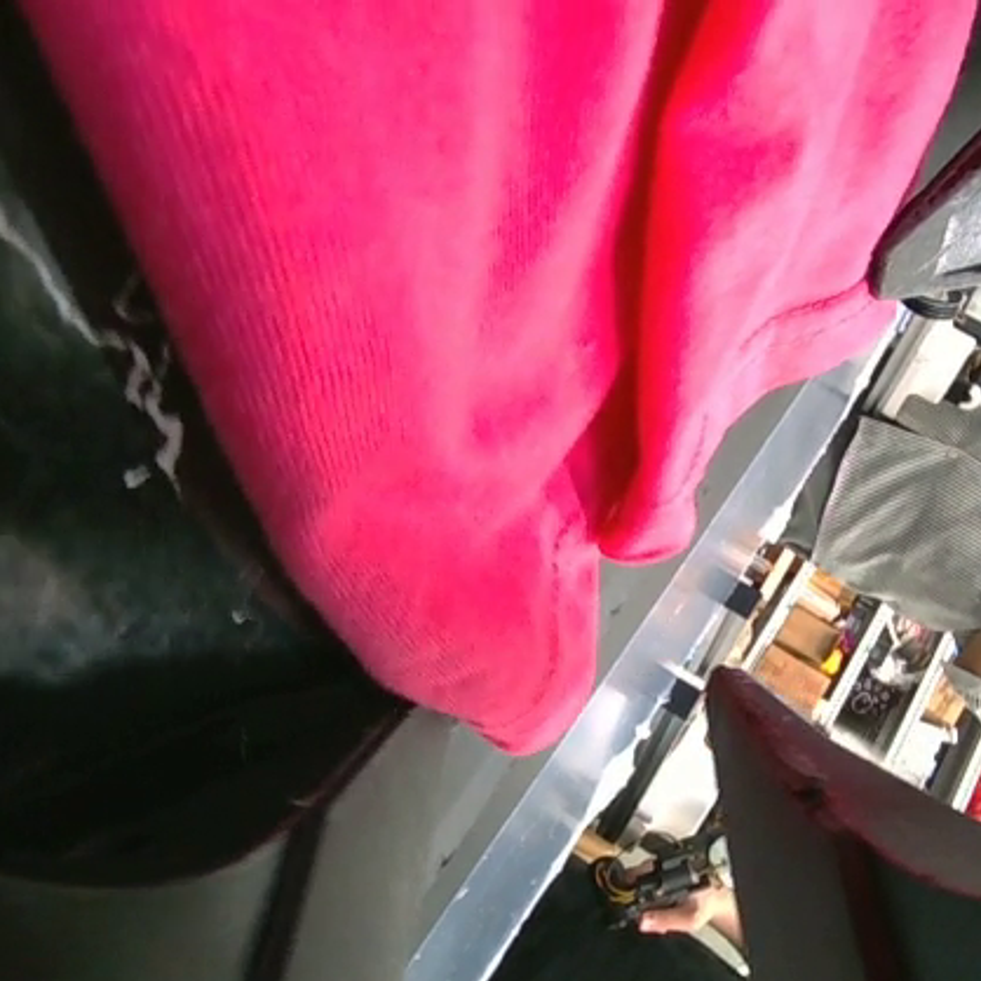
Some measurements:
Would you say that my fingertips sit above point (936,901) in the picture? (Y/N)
Y
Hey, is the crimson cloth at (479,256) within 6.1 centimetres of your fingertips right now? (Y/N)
N
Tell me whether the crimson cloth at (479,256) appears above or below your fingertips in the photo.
above
